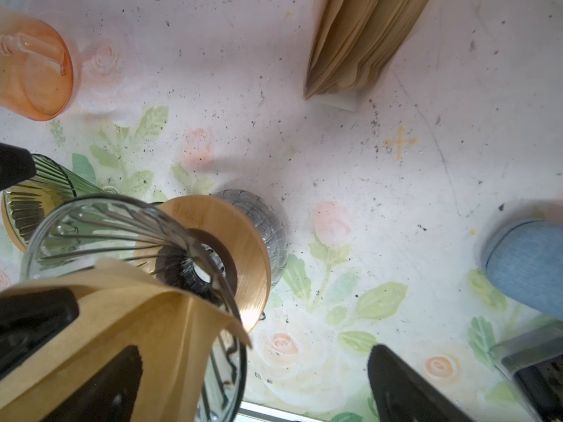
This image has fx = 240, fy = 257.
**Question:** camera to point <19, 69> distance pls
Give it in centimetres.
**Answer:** 21.7cm

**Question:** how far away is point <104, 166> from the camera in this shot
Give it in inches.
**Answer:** 10.9in

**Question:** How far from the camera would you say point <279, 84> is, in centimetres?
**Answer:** 23.8cm

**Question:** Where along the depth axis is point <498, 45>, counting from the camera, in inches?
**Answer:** 8.4in

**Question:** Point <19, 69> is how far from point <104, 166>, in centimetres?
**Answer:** 10.9cm

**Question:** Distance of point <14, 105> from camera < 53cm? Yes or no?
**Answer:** yes

